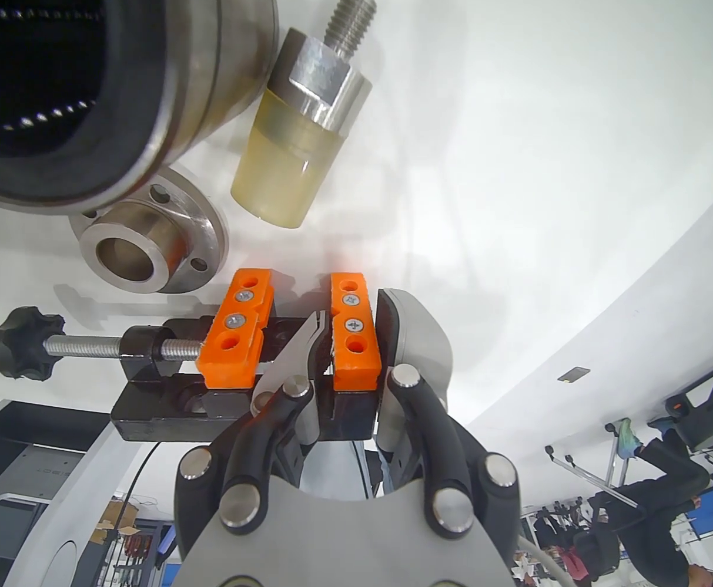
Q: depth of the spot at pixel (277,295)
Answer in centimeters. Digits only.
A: 14.3
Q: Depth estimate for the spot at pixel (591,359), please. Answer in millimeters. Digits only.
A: 1205
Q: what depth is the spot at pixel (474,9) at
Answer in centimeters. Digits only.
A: 8.1
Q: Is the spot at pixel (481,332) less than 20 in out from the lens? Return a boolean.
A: True
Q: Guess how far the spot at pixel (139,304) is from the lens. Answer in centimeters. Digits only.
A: 13.9
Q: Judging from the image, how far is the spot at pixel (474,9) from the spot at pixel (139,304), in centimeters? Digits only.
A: 18.1
